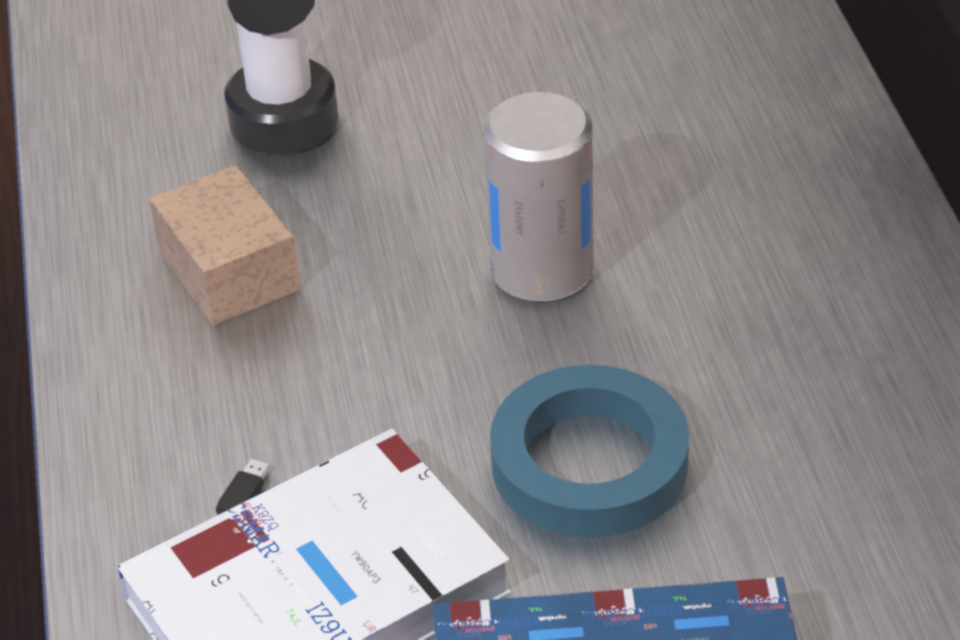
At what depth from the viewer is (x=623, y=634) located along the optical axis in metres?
1.112

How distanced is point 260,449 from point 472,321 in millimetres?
164

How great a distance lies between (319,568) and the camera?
1.160 meters

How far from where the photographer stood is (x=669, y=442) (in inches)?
48.16

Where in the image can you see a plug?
[243, 486]

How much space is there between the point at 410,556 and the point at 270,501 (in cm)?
9.1

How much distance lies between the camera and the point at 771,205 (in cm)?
140.8

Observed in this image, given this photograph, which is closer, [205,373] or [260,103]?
[205,373]

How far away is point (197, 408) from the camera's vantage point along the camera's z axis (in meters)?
1.293

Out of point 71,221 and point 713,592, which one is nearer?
point 713,592

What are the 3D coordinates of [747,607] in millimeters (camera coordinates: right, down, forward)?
(141, 152, 1122)

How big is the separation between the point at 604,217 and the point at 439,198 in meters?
0.112

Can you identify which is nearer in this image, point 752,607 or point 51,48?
point 752,607

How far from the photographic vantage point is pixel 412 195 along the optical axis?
1430 millimetres

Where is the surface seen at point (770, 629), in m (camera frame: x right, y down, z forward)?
(0.152, 0.162, 1.110)

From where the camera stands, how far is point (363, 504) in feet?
3.913

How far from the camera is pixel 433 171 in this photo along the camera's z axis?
1448 mm

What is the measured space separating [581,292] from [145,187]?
31.6 cm
